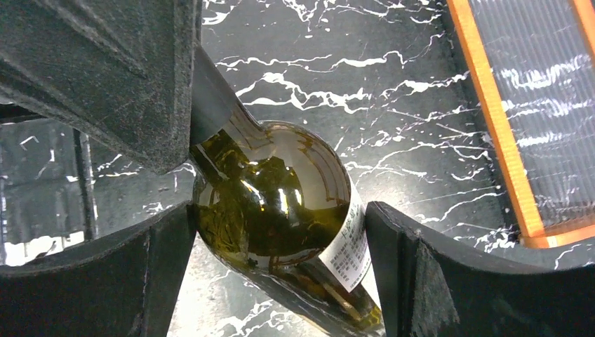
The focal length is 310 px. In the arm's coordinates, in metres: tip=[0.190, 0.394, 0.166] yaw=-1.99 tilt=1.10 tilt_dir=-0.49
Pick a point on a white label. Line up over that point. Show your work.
White label: at (351, 249)
Going straight down, the gripper lands at: (282, 207)
Gap right in the picture ~ 0.029 m
Gap up in the picture ~ -0.020 m
Picture right, in the arm's axes = (cos(yaw), sin(yaw)) = (cos(-1.99), sin(-1.99)) = (-0.407, -0.913)
Picture up, in the arm's axes = (-sin(yaw), cos(yaw)) = (0.913, -0.407)
Move = gap right * picture right + gap up * picture up = 0.029 * (-0.407, -0.913) + (-0.020) * (0.913, -0.407) = (-0.030, -0.018) m
New position = tip + move = (0.190, 0.394) + (-0.030, -0.018) = (0.160, 0.376) m
Length of the move = sqrt((-0.030)**2 + (-0.018)**2) = 0.035 m
Lined up already (within 0.02 m)? 0.035 >= 0.02, so no
